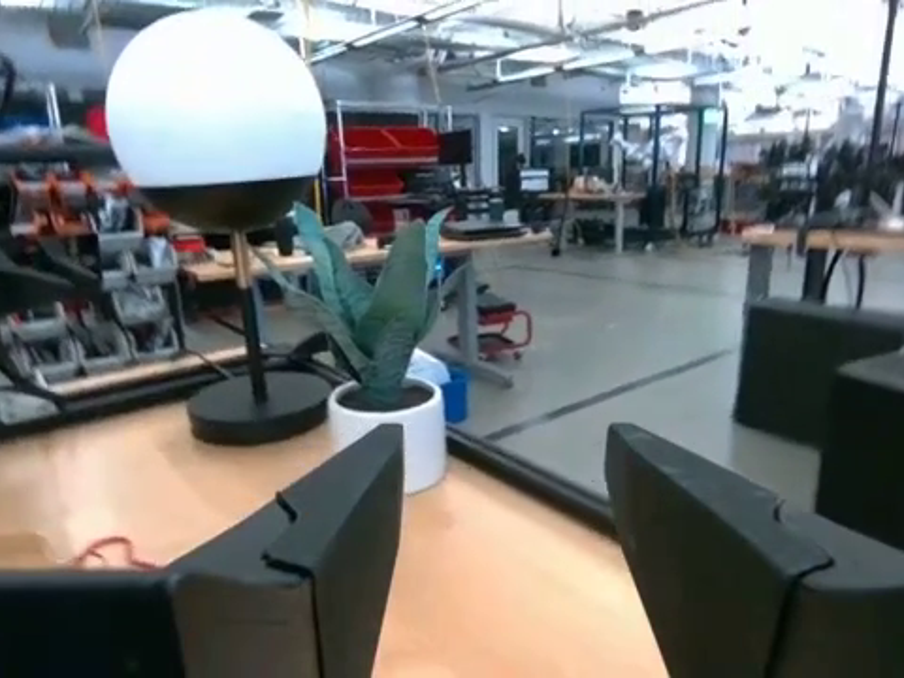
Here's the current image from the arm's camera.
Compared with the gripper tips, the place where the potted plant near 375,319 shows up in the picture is higher.
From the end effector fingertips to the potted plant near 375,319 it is 14.3 inches.
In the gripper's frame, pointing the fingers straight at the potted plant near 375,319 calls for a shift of 2.5 inches left and 3.6 inches down.
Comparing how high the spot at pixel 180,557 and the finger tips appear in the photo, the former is lower.
